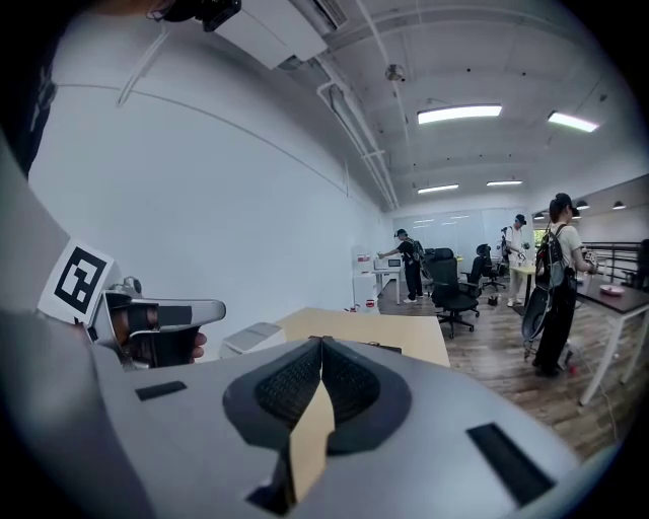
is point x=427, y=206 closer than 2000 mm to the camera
no

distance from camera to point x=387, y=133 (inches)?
95.7 in

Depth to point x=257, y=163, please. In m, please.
0.916 m

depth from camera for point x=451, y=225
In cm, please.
358.3 cm

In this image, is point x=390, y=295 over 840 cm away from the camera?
no

